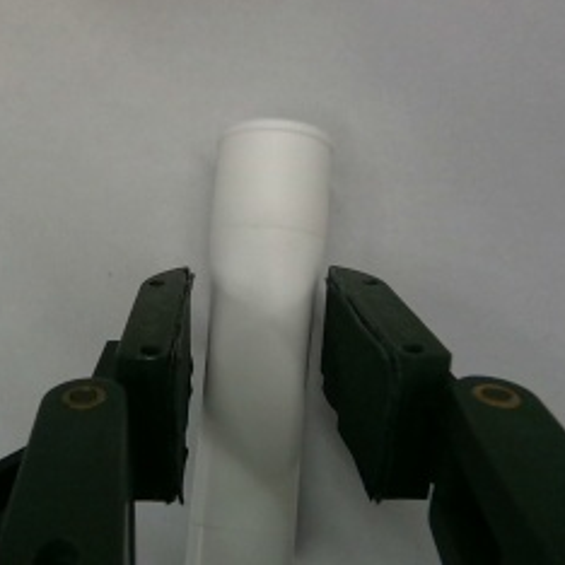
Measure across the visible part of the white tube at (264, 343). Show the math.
True size ≈ 1.7 cm
Edges: (208, 339), (307, 347)
Apparent size = √((307 − 208)² + (347 − 339)²) = 99 px
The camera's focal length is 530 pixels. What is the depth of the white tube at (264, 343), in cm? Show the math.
Distance from the camera = focal length × true size / apparent size = 530 × 1.7 / 99 = 9.1 cm
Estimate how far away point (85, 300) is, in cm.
12.2
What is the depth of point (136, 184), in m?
0.126
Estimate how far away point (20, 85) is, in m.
0.132
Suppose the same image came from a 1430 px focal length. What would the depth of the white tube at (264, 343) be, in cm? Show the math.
Distance from the camera = focal length × true size / apparent size = 1430 × 1.7 / 99 = 24.6 cm
